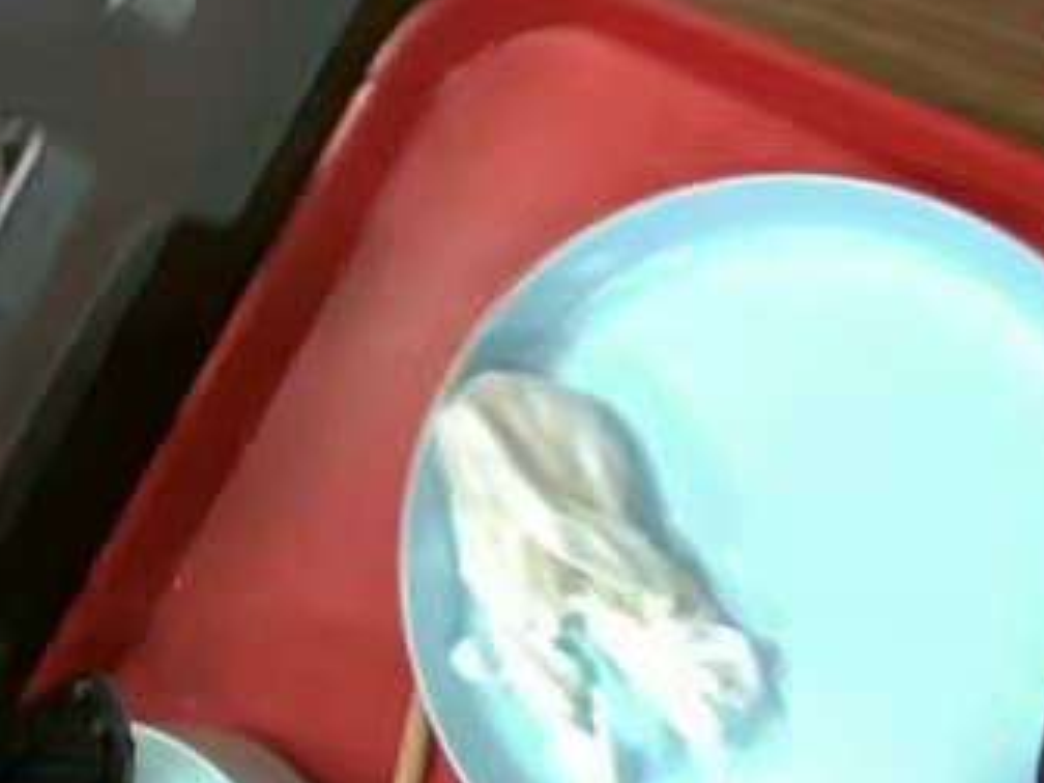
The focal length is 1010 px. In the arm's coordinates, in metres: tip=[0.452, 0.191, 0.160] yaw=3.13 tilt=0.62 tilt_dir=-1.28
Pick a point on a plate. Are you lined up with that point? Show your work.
Plate: pixel (887, 402)
Going straight down, the gripper lands at: (722, 599)
Gap right in the image ≈ 0.041 m
Gap up in the image ≈ 0.048 m
Image right, in the arm's axes = (cos(yaw), sin(yaw)) = (cos(3.13), sin(3.13)) = (-1.000, 0.012)
Image up, in the arm's axes = (-sin(yaw), cos(yaw)) = (-0.012, -1.000)
Move = gap right · image right + gap up · image up = 0.041 · (-1.000, 0.012) + 0.048 · (-0.012, -1.000) = (-0.042, -0.048) m
New position = tip + move = (0.452, 0.191) + (-0.042, -0.048) = (0.410, 0.143) m
Length of the move = √((-0.042)² + (-0.048)²) = 0.064 m
Lined up (within 0.02 m)? 0.064 ≥ 0.02, so no
